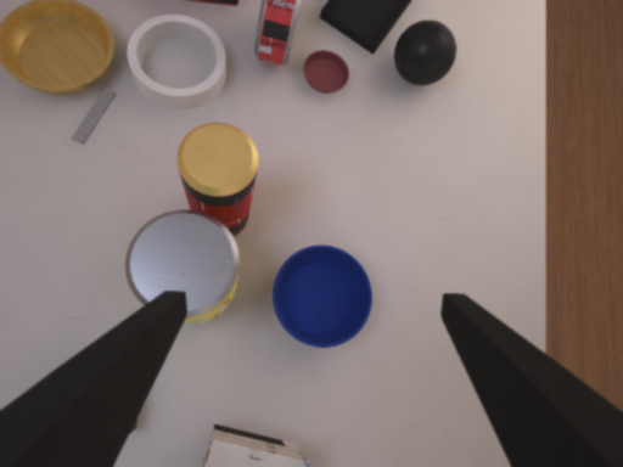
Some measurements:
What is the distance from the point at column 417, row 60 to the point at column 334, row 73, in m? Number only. 0.09
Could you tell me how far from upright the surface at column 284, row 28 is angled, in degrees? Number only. 38
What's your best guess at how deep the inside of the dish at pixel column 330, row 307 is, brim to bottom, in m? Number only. 0.03
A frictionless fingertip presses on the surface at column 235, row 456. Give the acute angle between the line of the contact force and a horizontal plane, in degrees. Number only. 90
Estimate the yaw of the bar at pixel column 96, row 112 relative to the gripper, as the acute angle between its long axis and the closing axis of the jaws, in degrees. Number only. 69
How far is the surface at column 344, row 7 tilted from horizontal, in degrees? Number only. 0
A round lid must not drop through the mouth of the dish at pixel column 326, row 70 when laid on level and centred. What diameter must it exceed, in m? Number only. 0.05
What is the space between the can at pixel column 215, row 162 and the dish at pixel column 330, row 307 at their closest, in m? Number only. 0.05
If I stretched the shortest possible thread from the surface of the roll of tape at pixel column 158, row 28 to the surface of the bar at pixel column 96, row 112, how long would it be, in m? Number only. 0.02
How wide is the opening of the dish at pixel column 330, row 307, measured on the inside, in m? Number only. 0.09
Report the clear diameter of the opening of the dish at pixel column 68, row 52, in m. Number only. 0.09
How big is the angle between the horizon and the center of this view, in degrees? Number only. 72
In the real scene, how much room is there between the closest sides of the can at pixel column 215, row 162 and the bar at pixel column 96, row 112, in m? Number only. 0.12
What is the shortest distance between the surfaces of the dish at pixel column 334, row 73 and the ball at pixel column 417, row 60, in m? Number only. 0.05
